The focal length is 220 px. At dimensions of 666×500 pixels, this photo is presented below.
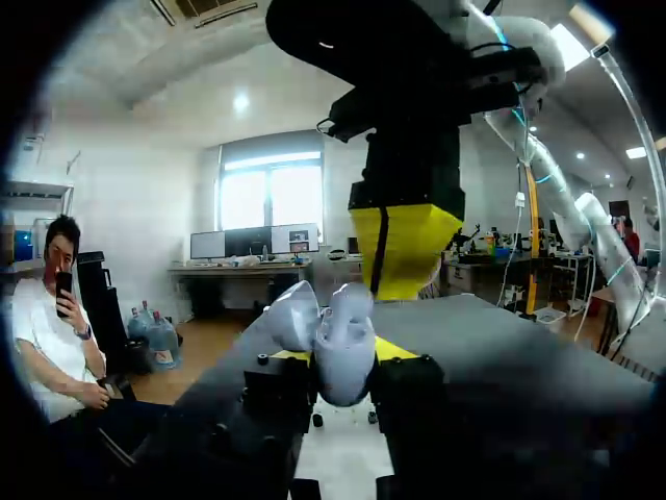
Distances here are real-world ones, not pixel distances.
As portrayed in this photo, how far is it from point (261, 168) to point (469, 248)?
9.936 ft

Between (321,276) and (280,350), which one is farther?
(321,276)

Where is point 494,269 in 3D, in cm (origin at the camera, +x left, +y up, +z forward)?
(-117.1, -11.2, 139.6)

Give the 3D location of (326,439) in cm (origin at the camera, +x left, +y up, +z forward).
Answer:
(1.7, -18.6, 16.3)

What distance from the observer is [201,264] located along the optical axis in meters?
2.355

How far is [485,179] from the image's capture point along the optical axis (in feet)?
8.383

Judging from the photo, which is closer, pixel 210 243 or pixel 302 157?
pixel 210 243

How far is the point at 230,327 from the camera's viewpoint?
224.5cm

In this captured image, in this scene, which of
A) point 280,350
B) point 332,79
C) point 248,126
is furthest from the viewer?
point 248,126

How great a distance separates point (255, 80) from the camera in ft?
5.074

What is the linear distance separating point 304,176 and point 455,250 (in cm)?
213.9

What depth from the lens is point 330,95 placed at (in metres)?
1.991

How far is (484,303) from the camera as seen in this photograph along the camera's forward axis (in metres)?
0.553

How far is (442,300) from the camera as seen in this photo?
64.3 centimetres

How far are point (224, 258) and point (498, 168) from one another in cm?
404.8

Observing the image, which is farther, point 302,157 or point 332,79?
point 302,157

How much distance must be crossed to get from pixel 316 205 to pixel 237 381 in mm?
2758

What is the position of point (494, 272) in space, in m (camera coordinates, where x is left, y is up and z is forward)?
(-1.173, -0.136, 1.396)

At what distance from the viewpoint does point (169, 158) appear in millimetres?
1915

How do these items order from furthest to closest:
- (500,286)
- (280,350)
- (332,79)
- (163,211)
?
(163,211) > (332,79) > (500,286) > (280,350)

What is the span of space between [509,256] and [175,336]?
3.051 m

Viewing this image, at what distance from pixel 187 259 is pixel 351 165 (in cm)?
257.0

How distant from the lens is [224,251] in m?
2.427
